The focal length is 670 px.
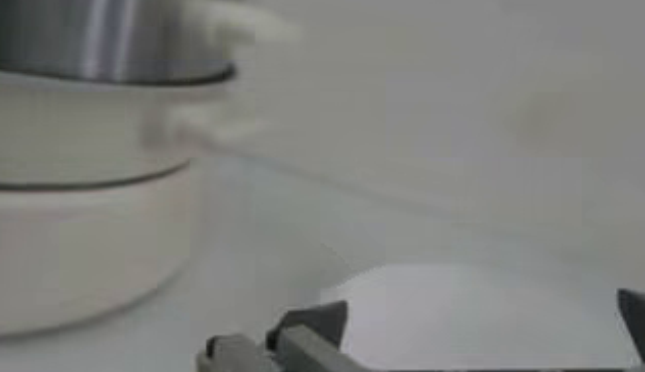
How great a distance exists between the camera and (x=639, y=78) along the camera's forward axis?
25.74 inches

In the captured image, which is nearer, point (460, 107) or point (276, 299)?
point (276, 299)

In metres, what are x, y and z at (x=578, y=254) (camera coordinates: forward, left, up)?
(0.709, -0.281, -0.076)

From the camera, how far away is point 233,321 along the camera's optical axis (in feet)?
1.500

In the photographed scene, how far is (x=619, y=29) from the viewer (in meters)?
0.649

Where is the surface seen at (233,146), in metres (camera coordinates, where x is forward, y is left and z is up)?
(0.778, 0.094, 0.045)

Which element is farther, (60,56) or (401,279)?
(401,279)

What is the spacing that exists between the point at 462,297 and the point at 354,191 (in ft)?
0.827

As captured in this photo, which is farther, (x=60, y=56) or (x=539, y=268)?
(x=539, y=268)

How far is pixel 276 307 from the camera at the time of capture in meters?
0.484

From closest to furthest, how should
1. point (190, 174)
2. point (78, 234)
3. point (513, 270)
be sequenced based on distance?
1. point (78, 234)
2. point (190, 174)
3. point (513, 270)

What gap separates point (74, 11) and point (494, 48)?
458 mm

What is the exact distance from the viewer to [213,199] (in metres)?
0.649

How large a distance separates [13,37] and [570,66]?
0.523 metres

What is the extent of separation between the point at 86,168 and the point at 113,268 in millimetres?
69

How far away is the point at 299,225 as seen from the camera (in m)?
0.630

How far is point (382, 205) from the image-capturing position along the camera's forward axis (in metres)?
0.734

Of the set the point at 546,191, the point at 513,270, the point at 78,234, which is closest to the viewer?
the point at 78,234

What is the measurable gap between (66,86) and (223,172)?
375mm

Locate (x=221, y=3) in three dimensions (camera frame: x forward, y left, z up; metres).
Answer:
(0.395, 0.056, 0.104)

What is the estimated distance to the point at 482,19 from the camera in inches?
26.96

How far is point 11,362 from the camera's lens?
386mm

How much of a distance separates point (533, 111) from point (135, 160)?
0.443 metres
